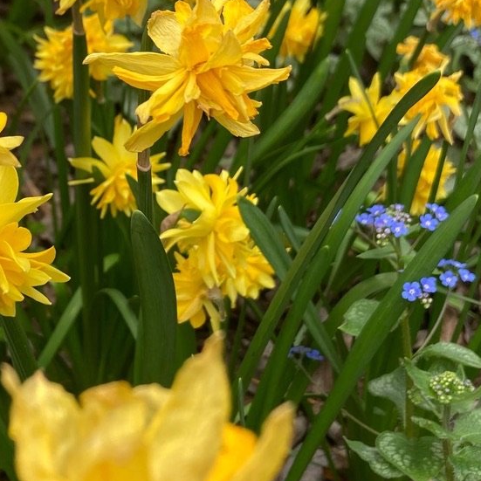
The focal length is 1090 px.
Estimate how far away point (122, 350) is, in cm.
58.1
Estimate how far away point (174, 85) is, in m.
0.40
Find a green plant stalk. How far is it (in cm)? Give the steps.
Location: (82, 191)
Edge pixels: (77, 3), (90, 377)
Apparent size = sqrt((90 - 77)^2 + (377 - 3)^2) = 374 px
Actual size ≈ 18.6 cm
Distance from the camera = focal length * actual size / apparent size = 1090 * 18.6 / 374 = 54.2 cm
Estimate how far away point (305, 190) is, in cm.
66.2
